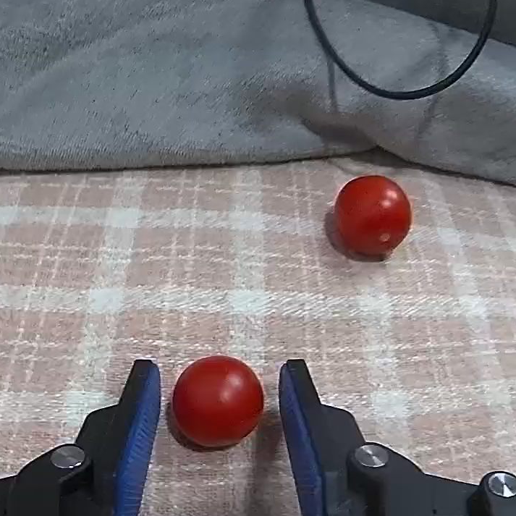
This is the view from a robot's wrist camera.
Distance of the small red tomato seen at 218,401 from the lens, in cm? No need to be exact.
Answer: Approx. 11 centimeters.
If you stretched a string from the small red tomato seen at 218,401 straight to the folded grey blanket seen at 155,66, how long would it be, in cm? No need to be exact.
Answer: Approx. 14 centimeters.
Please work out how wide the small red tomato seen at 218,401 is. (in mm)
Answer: Approx. 26 millimeters.
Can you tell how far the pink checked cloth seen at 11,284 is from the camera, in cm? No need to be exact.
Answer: Approx. 14 centimeters.
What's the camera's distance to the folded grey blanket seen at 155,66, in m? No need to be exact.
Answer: Approx. 0.17 meters.
